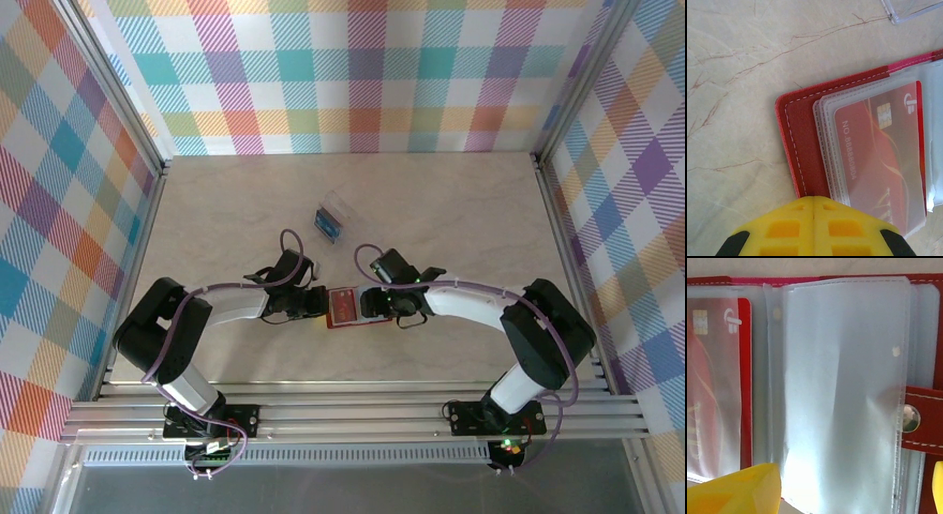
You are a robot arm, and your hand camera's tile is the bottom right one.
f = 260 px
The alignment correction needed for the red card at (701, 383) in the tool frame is 72 mm left and 16 mm up.
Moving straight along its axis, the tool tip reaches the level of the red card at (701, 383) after 41 mm.
